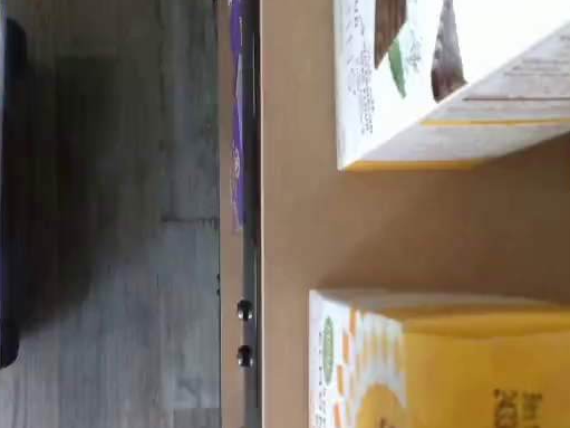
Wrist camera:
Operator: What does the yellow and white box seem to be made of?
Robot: It seems to be made of thin cardboard.
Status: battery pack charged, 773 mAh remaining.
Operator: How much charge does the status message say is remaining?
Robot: The status message says 773 mAh is remaining.
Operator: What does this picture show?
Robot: It shows two printed boxes on a brown surface, with a grey wood-look floor off to the left.
Operator: How far is the tan shelf board near x=290, y=206 from where the picture was taken? (in cm)
Robot: 25.3 cm
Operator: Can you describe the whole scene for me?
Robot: Two printed boxes sit on a plain brown surface, one mostly white with brown pictures and the other yellow and white. Along the surface's left side runs a dark strip with two shiny round metal pieces and something purple near the top. Further left is a grey wood-look floor, with a dark object at the edge of the view.
